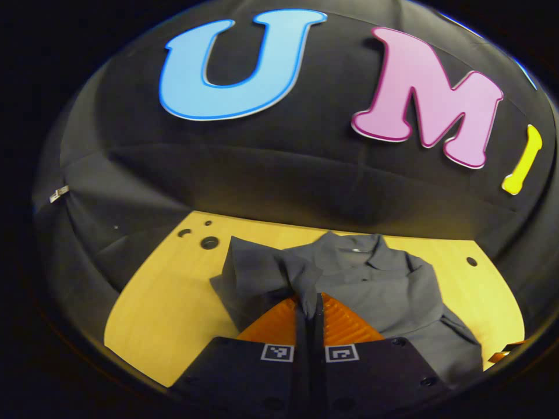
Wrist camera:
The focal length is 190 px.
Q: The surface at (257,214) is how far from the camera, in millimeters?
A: approximately 521 millimeters
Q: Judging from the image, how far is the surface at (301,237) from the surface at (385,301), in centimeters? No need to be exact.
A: approximately 29 centimeters
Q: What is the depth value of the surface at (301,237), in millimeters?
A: approximately 502 millimeters
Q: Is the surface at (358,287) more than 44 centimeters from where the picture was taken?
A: nope
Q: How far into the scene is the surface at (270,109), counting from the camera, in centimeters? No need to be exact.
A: approximately 29 centimeters
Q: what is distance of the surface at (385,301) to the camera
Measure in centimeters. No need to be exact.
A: approximately 28 centimeters
